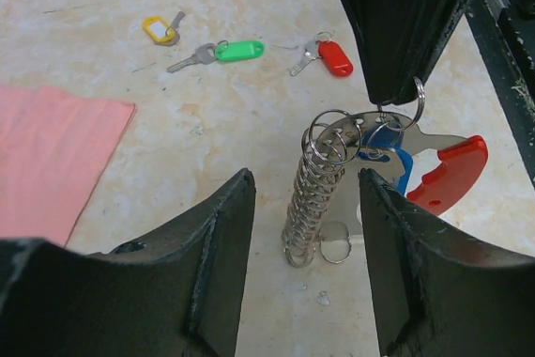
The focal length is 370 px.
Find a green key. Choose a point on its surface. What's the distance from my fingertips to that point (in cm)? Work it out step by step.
Where the fingertips would meet: at (307, 179), depth ≈ 14.9 cm
Green key: at (240, 51), depth ≈ 36.1 cm
Ahead = object depth - fingertip depth = 36.1 - 14.9 = 21.2 cm
Right of the fingertips ≈ -6.4 cm
Down from the fingertips ≈ -9.9 cm
Straight-line distance = √(ahead² + right² + down²) = √(21.2² + (-6.4)² + (-9.9)²) = 24.3 cm
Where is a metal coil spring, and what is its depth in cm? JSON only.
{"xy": [320, 173], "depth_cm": 15.4}
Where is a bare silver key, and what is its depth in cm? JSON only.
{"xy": [312, 47], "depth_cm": 36.5}
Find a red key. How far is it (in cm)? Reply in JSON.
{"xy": [339, 65], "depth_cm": 34.4}
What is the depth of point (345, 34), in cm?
37.5
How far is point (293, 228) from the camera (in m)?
0.207
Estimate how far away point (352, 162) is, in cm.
15.1
